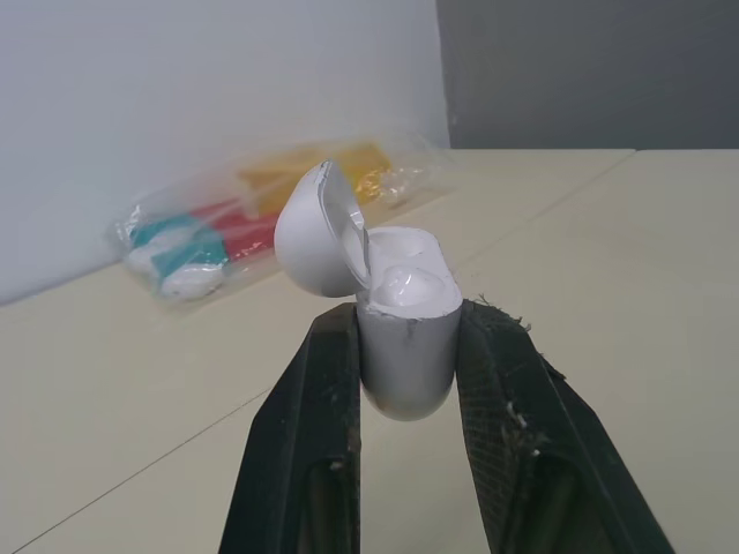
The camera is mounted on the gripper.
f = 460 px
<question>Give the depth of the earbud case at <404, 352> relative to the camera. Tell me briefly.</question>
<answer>Roughly 8.1 centimetres.</answer>
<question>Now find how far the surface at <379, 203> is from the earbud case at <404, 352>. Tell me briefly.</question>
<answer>Best guess: 46.9 centimetres.</answer>
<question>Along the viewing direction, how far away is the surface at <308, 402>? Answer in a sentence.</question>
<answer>I'd say 6.4 centimetres.</answer>
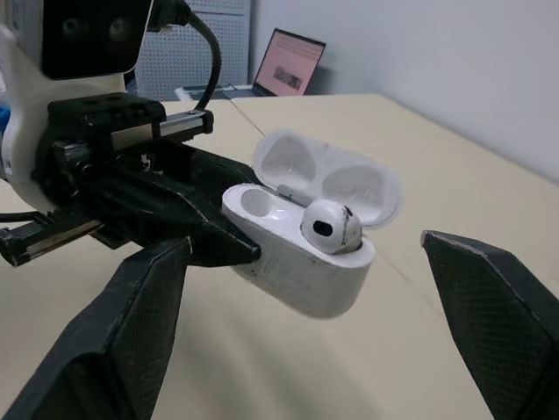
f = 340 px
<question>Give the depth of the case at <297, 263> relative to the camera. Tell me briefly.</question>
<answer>Roughly 9.6 centimetres.</answer>
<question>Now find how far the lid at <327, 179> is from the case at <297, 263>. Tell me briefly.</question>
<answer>Best guess: 3.0 centimetres.</answer>
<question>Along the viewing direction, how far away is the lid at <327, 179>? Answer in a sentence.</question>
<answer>I'd say 11.0 centimetres.</answer>
